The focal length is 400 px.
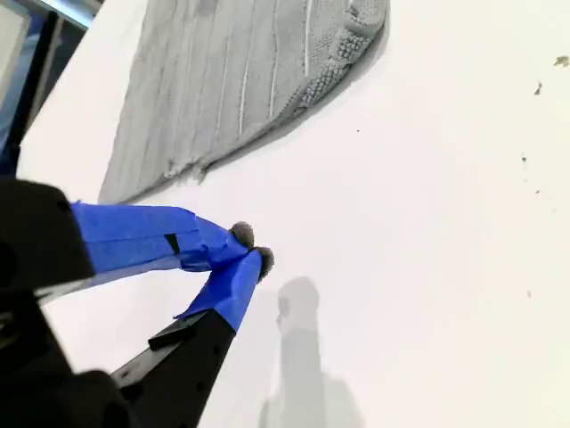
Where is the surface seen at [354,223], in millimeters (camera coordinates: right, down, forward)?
(26, 4, 155)

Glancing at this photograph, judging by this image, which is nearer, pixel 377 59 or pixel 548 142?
pixel 548 142

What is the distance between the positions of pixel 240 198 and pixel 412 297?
0.11 metres

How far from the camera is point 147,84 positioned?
0.37 meters

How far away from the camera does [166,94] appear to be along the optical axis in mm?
325

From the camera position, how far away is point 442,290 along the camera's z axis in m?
0.12

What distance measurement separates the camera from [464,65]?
0.465 ft

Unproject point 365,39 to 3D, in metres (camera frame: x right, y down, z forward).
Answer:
(0.033, -0.074, 0.171)

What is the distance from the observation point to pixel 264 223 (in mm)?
194

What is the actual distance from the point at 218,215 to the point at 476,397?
15.5 centimetres

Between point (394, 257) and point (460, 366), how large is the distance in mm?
39

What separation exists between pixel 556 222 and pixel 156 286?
21.2 cm

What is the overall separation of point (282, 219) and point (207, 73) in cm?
14.6

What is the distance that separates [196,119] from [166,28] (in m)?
0.15

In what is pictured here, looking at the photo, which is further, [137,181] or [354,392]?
[137,181]

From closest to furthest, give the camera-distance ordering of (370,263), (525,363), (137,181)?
(525,363) < (370,263) < (137,181)

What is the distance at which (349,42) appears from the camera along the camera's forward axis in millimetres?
172

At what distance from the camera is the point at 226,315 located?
10.5 cm

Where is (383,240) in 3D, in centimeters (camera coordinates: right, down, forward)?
(3.4, 1.0, 14.4)

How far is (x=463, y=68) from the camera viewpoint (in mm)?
142

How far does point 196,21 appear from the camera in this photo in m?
0.32

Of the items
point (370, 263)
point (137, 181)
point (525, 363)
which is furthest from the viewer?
point (137, 181)

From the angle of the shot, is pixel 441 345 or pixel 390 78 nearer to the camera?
pixel 441 345
